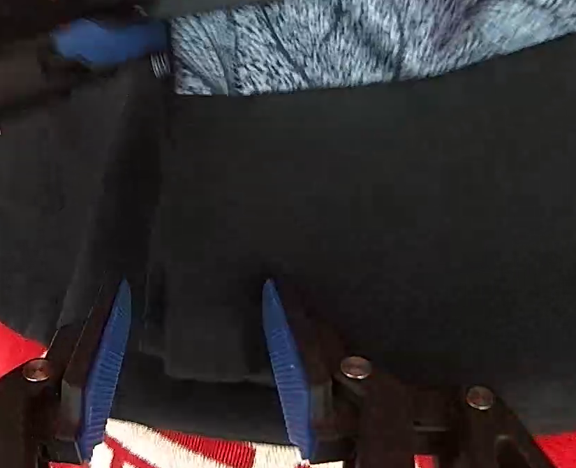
Q1. How far away from the viewer does the spot at (249,179) sit? Round it.
A1. 6 inches

Q2. How far away from the viewer does the spot at (109,466) sit? Round it.
A2. 8 inches

Q3. How far away from the viewer does the spot at (60,354) sit? Round it.
A3. 3 inches

Q4. How far away from the viewer does the spot at (564,176) sit? Round it.
A4. 5 inches

Q5. How far away from the viewer does the spot at (234,304) sit? Round it.
A5. 6 inches

Q6. How far away from the viewer does the spot at (401,129) sit? Round it.
A6. 5 inches

Q7. Quick one: depth of the spot at (367,392)? Round it.
A7. 3 inches

Q8. how far apart the spot at (249,179) and the spot at (367,392)
Round it.
A8. 4 inches

